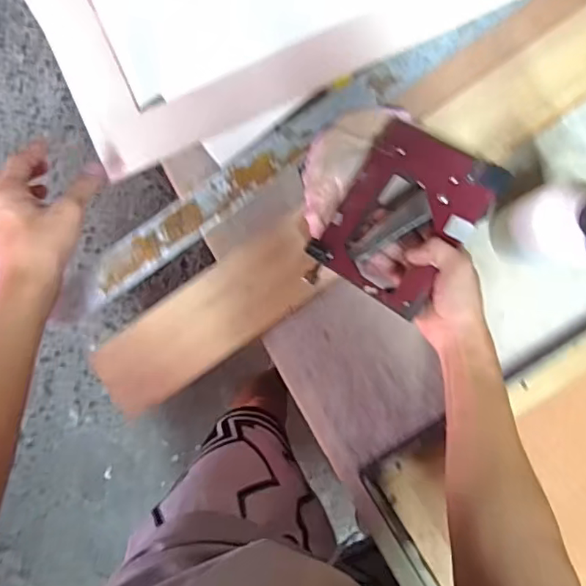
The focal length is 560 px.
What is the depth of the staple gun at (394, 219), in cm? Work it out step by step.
Edge pixels: (450, 143), (357, 288)
True size ~ 16.3 cm
Size in the image = sqrt((450 - 357)**2 + (288 - 143)**2) = 172 px
Depth = focal length * true size / size in the image = 560 * 16.3 / 172 = 53.1 cm
